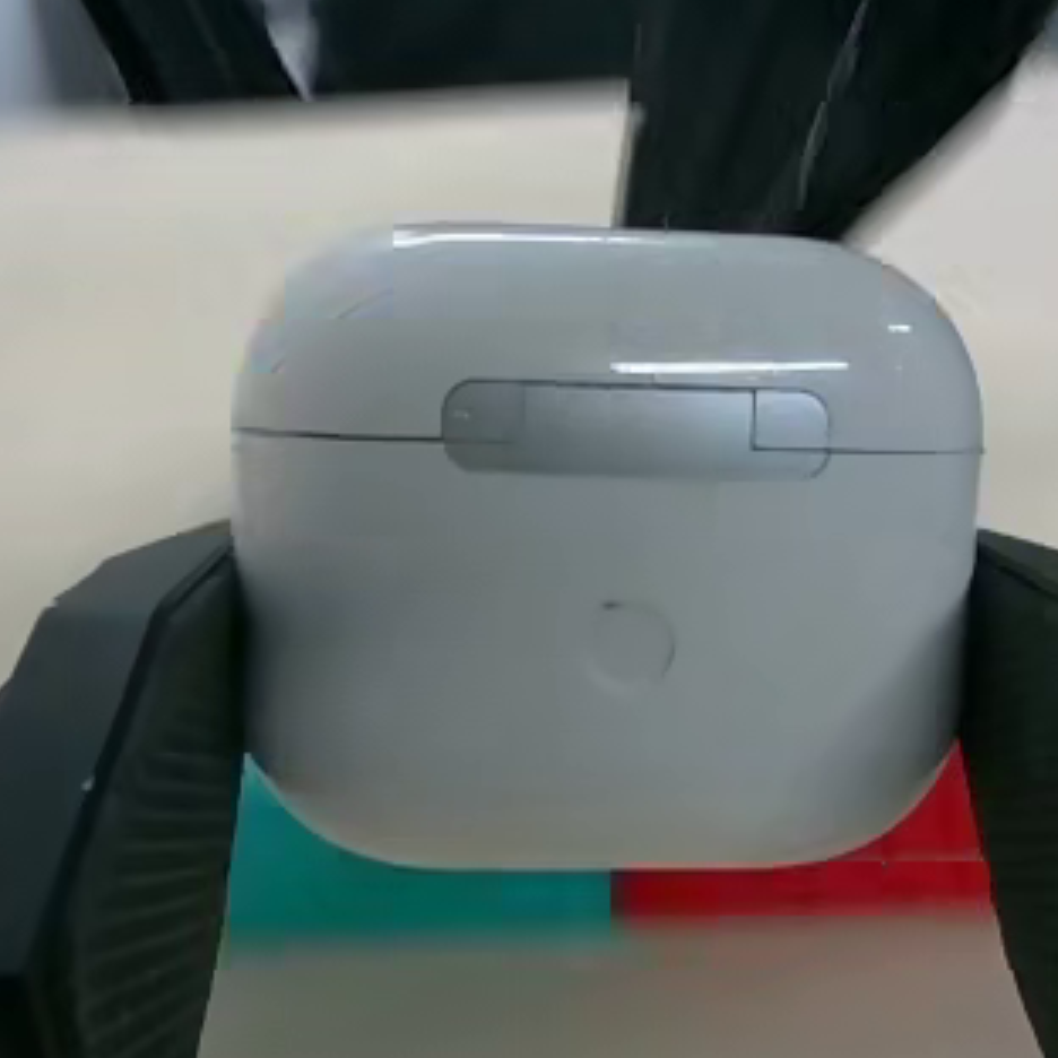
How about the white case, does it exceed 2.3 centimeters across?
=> Yep.
